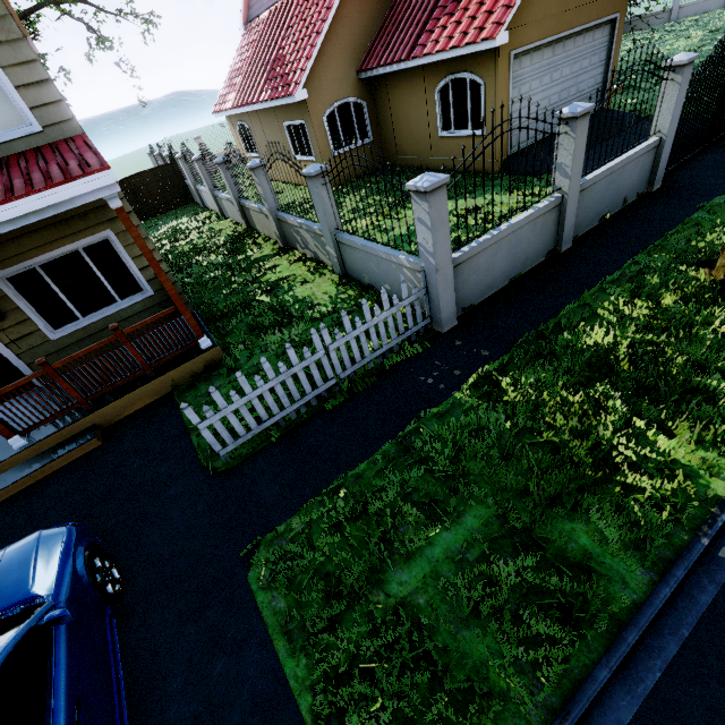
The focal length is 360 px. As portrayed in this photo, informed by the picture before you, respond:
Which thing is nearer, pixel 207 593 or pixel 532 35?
pixel 207 593

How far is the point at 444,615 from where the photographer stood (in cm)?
331

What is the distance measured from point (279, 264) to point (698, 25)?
35352 millimetres

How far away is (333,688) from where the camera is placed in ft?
10.2

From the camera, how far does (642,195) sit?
845 cm

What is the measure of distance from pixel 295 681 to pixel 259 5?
80.9 feet

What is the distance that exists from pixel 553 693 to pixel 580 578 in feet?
3.06

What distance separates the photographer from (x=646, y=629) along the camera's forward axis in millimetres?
2982

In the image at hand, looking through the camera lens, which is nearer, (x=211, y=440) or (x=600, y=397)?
(x=600, y=397)

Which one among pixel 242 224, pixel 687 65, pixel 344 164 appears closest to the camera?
pixel 687 65

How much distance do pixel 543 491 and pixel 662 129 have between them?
864 cm

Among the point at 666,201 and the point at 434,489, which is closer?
the point at 434,489

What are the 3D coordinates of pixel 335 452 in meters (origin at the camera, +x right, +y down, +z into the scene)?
(-0.36, 1.22, 4.89)

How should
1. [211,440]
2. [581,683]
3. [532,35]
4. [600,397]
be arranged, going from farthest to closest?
[532,35], [211,440], [600,397], [581,683]

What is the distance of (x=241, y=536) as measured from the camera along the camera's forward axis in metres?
4.28

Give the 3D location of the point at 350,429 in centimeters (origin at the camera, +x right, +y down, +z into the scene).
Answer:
(-17, 95, 513)

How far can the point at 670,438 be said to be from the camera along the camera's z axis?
4078 mm

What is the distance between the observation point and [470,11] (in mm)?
9844

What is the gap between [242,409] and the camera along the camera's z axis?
16.3 feet

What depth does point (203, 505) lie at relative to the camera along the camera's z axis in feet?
15.5

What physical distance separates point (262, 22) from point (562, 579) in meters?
23.5

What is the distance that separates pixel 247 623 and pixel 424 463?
2.49 m

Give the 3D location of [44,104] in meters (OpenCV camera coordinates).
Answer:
(-4.96, -4.02, 5.66)
